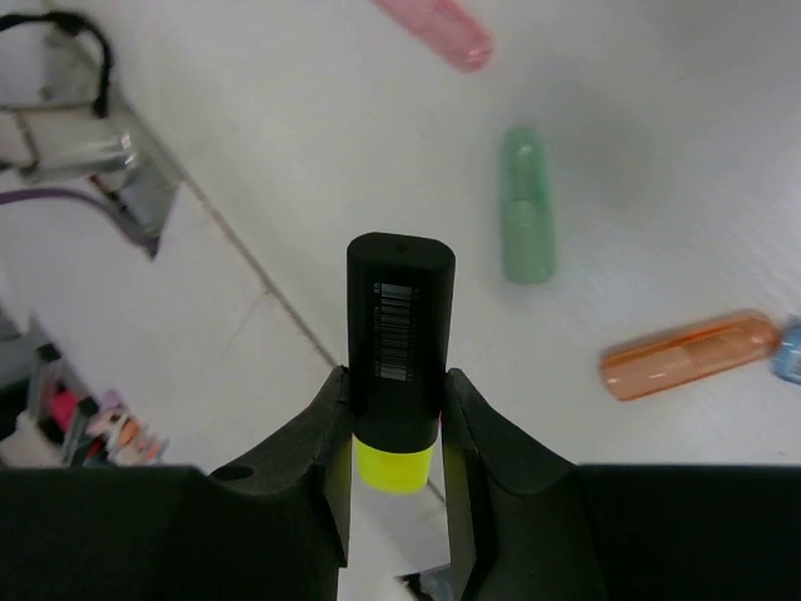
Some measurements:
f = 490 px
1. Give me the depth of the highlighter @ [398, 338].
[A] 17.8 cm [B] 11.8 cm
B
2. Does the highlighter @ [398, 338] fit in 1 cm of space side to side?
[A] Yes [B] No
B
